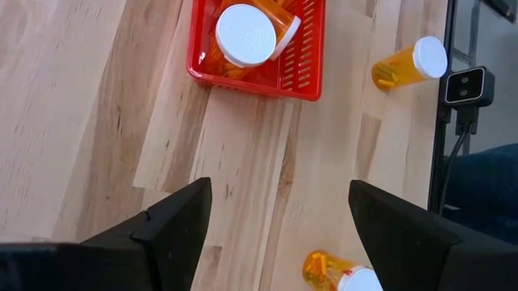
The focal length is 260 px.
From the current fingertip position, the white cap located at (245, 31) is reached by moving 22 mm to the left, 70 mm up and 111 mm forward.
Projected onto the approach axis, the distance from the fingertips to the pill bottle located at (416, 65) comes to 189 mm.
The left/right gap between the gripper fingers and the pill bottle located at (416, 65) measures 152 mm to the right.
Aligning the fingers with the pill bottle located at (416, 65), as seen in the wrist camera, takes a vertical move of 44 mm up.
